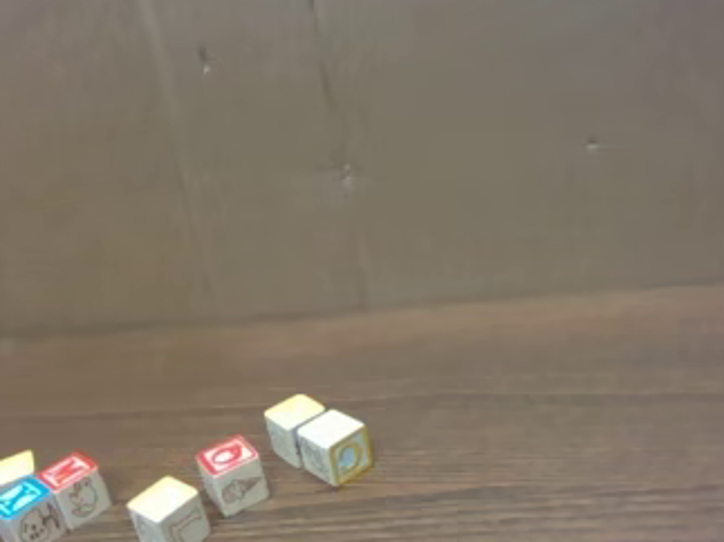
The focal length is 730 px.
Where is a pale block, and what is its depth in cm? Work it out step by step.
Position in the image: (166, 509)
Edge pixels: (140, 541), (197, 498)
Size in pixels = √((197 − 140)² + (541 − 498)²) = 71 px
Physical size ≈ 4.1 cm
Distance from the camera = focal length × physical size / size in pixels = 730 × 4.1 / 71 = 42.2 cm
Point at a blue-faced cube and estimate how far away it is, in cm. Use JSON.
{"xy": [23, 507], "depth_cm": 41.7}
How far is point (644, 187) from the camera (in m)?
0.540
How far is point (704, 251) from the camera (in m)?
0.549
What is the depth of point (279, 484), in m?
0.436
